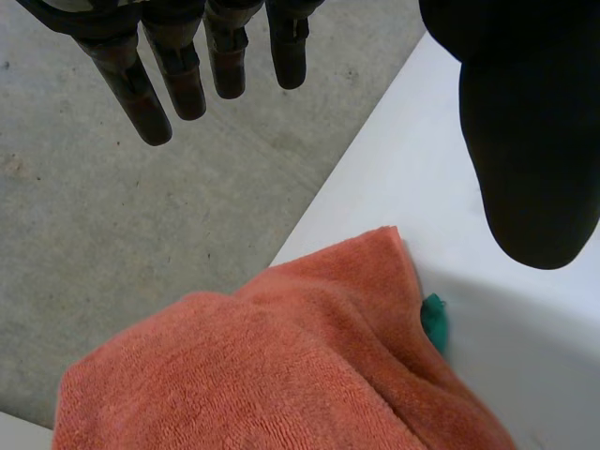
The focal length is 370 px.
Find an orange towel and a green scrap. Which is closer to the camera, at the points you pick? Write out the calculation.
Orange towel: pixel (262, 375), depth ~ 20.1 cm
Green scrap: pixel (433, 322), depth ~ 26.4 cm
Depths: 20.1 < 26.4
Answer: orange towel
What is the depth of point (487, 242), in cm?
27.8
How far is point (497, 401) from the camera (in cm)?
20.7
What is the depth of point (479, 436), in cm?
18.9
